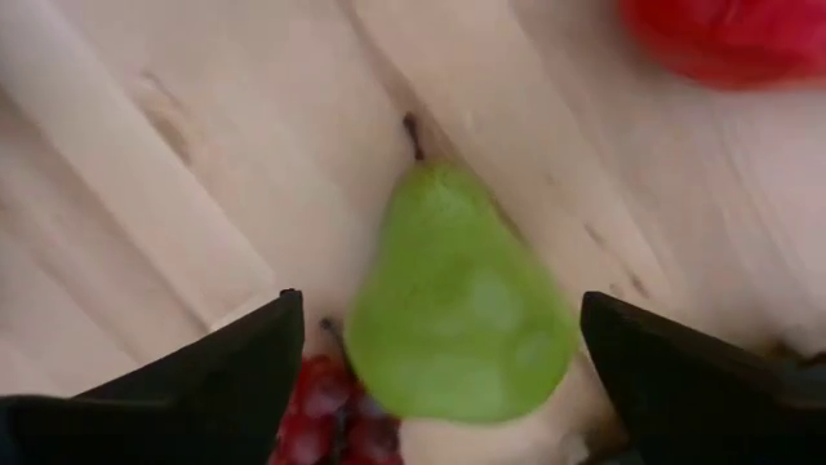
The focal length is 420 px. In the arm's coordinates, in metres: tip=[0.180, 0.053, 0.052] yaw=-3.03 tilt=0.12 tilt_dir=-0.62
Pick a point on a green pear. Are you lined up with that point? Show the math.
Green pear: at (460, 310)
Going straight down, the gripper lands at: (449, 295)
Offset right in the picture ≈ 0.003 m
Offset up in the picture ≈ -0.003 m
Picture right, in the arm's axes = (cos(yaw), sin(yaw)) = (cos(-3.03), sin(-3.03)) = (-0.994, -0.111)
Picture up, in the arm's axes = (-sin(yaw), cos(yaw)) = (0.111, -0.994)
Move = offset right × picture right + offset up × picture up = 0.003 × (-0.994, -0.111) + (-0.003) × (0.111, -0.994) = (-0.003, 0.003) m
Target = tip + move = (0.180, 0.053) + (-0.003, 0.003) = (0.177, 0.056) m
Length of the move = √((-0.003)² + 0.003²) = 0.004 m
Lined up (within 0.02 m)? 0.004 < 0.02, so yes
